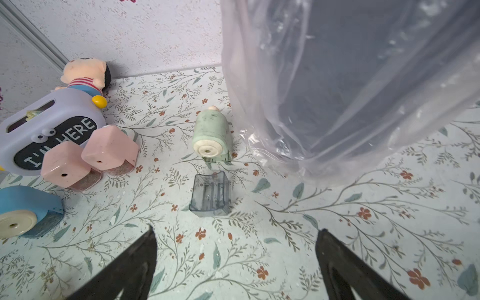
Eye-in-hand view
Is the tray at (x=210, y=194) or the green sharpener nearer my end effector?
Answer:
The green sharpener
